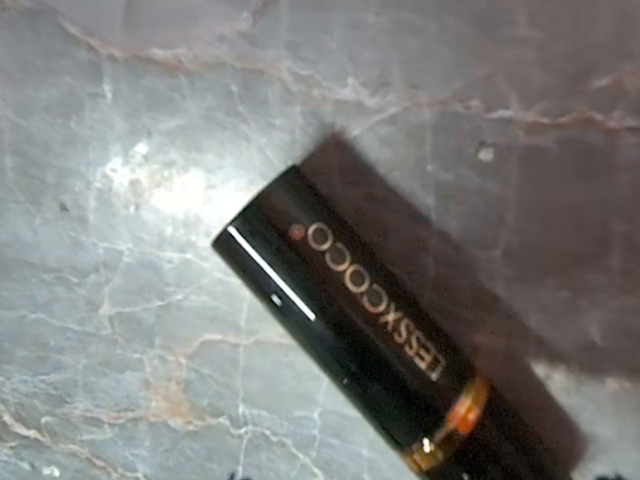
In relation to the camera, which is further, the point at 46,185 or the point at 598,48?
the point at 46,185

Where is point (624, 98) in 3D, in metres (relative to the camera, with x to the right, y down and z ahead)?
(0.051, -0.022, 0.095)

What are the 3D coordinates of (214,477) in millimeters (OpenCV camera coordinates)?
(-22, 49, 150)

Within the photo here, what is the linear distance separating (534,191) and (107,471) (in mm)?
117

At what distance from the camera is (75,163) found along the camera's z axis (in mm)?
134

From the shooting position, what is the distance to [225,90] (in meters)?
0.118

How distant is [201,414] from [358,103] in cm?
7.5

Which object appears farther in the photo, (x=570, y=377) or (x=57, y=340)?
(x=57, y=340)

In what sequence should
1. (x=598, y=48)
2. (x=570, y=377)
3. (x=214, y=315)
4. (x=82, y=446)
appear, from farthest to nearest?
(x=82, y=446) > (x=214, y=315) > (x=570, y=377) > (x=598, y=48)

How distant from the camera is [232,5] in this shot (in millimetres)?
112

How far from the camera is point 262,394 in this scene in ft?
0.455

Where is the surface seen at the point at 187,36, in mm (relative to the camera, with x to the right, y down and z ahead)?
(-24, -35, 116)

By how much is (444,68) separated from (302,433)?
78 millimetres

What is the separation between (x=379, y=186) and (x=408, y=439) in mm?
41

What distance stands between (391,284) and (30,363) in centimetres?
9.2

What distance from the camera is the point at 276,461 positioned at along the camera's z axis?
143 millimetres

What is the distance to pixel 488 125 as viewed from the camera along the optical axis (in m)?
0.104

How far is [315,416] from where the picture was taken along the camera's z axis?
137 millimetres

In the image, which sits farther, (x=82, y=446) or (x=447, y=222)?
(x=82, y=446)

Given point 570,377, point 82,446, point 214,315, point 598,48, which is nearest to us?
point 598,48

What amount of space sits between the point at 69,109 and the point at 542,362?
0.339ft

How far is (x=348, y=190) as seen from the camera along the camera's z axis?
117 millimetres

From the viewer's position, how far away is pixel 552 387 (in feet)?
0.383
